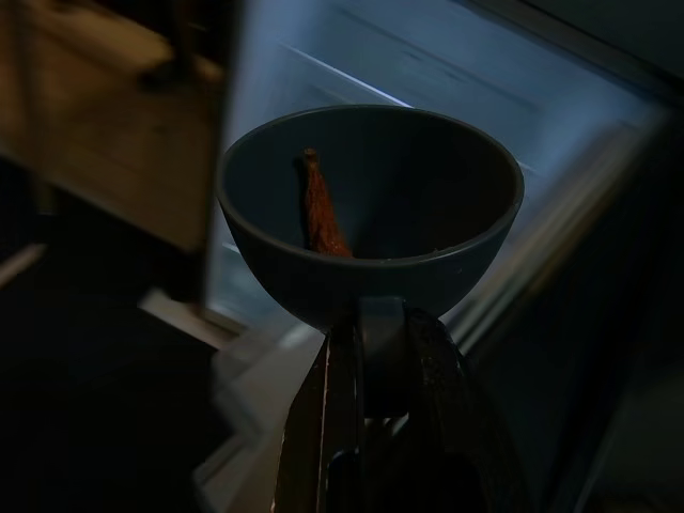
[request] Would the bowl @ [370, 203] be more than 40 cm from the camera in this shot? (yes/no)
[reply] No
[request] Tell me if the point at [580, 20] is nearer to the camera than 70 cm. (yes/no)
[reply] Yes
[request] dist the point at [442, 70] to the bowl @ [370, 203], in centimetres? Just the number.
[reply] 36.3
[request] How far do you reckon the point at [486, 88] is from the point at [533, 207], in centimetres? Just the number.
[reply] 16.1
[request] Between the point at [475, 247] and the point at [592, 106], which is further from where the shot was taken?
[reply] point at [592, 106]
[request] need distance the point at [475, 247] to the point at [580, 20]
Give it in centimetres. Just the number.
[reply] 39.9
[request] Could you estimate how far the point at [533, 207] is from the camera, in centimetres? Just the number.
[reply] 53.1
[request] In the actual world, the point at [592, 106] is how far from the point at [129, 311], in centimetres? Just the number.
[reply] 98.7
